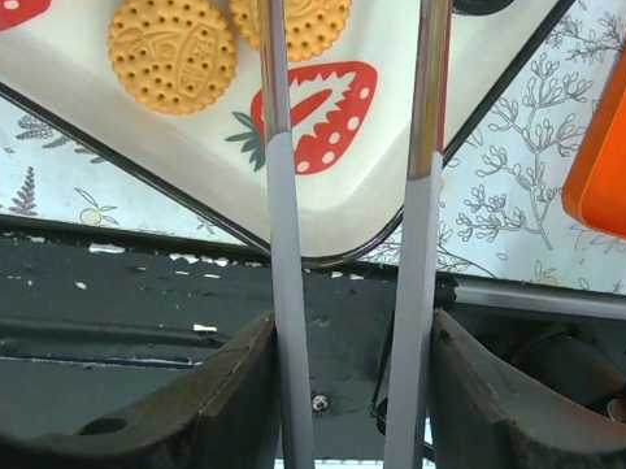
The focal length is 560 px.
Query: Which side of the image centre is crowded by the golden cookie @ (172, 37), right or left?
Result: left
Query: If something struck the golden cookie on its right as seen in the photo, would the golden cookie move toward the middle or the edge of the frame?
Result: the edge
